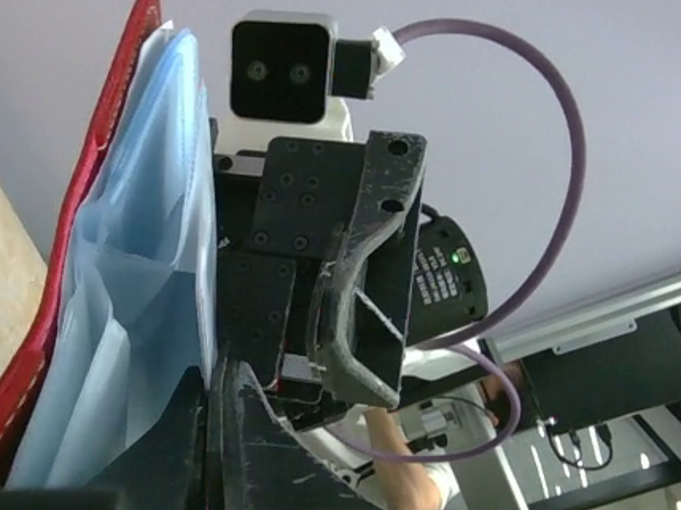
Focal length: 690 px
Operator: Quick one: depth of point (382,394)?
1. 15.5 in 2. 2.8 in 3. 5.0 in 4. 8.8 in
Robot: 4. 8.8 in
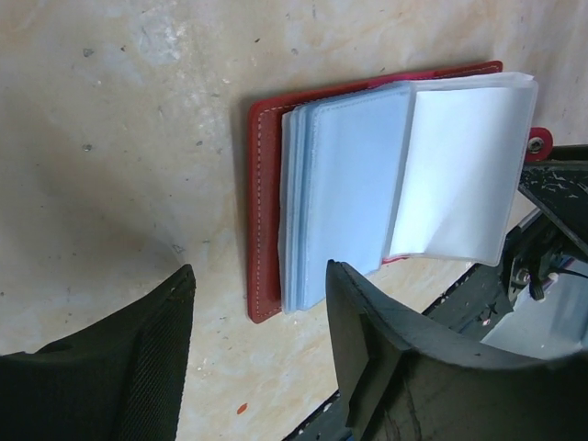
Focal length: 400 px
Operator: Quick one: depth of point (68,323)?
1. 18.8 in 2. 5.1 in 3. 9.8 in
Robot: 2. 5.1 in
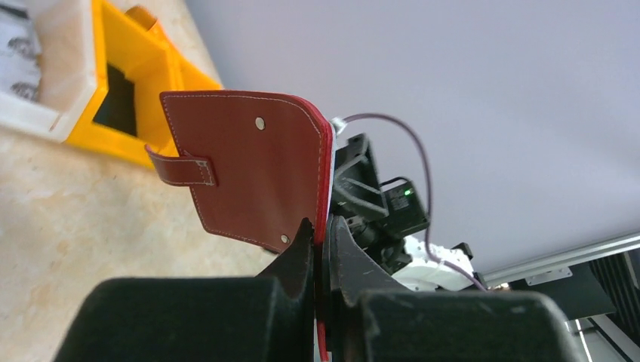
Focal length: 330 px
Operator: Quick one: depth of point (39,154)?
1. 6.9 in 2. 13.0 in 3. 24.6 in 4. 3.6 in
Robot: 2. 13.0 in
